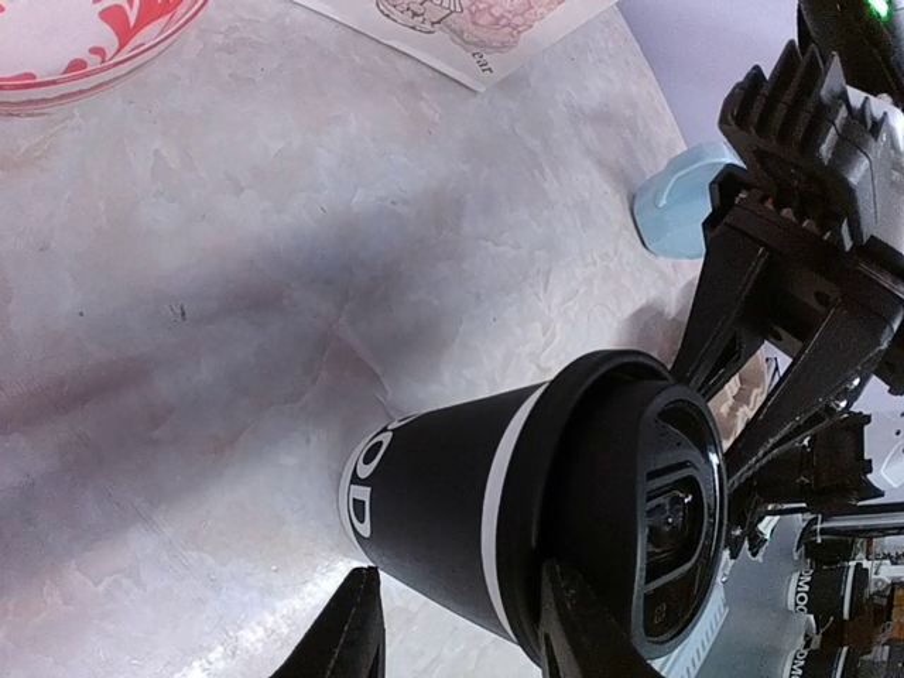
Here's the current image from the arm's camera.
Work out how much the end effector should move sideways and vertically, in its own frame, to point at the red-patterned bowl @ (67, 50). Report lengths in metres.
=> left 0.141, then up 0.129
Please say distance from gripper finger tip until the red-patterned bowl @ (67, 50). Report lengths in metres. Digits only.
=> 0.213
